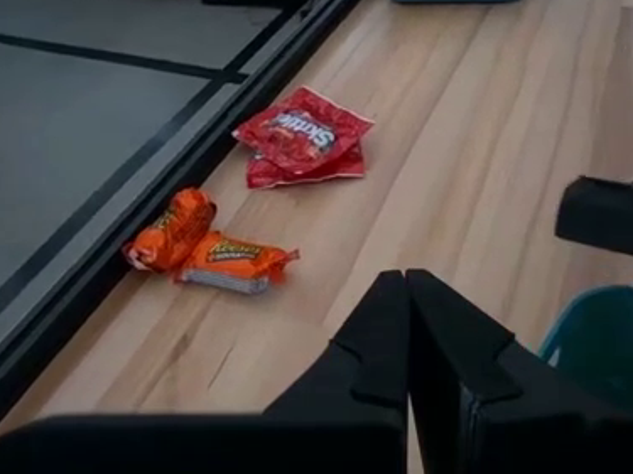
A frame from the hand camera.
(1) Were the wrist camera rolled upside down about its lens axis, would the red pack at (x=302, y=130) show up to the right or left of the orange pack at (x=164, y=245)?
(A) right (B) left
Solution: B
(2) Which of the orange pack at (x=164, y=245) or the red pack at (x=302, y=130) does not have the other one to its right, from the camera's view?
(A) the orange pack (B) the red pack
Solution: B
